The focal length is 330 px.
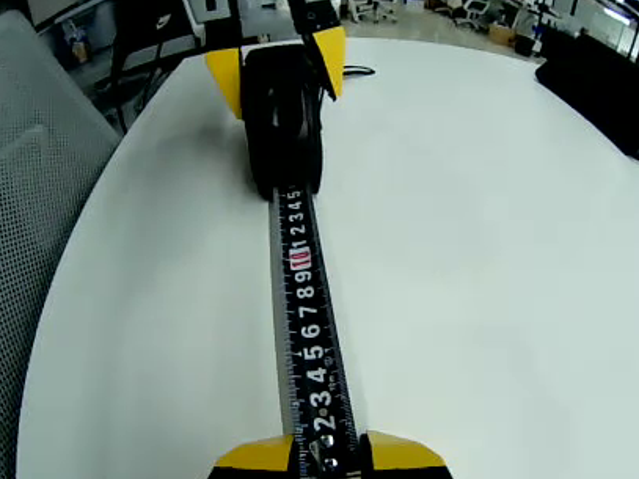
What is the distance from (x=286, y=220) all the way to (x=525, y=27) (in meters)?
5.13

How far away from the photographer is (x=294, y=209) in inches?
7.41

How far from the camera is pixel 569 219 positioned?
207 mm

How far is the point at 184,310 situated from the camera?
0.523ft

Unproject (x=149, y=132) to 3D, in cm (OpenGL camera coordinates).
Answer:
(-16.7, 11.1, -29.0)

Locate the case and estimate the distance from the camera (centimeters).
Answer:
[278,113], 17.8 centimeters

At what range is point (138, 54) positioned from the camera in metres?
0.81

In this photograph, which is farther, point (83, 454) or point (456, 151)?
point (456, 151)

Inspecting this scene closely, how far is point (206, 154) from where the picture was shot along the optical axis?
25.3cm

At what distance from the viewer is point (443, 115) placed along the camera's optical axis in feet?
0.98

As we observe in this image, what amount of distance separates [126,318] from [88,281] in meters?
0.05

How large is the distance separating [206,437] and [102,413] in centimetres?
5.8

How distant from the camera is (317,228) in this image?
195 millimetres

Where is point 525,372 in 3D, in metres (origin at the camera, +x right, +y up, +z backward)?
(0.103, -0.063, -0.133)

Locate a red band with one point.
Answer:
(300, 261)

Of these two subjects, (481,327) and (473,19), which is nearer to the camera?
(481,327)

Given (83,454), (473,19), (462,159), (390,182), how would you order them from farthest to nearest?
(473,19), (462,159), (390,182), (83,454)

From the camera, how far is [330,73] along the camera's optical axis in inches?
7.65

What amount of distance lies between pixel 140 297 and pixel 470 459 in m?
0.18
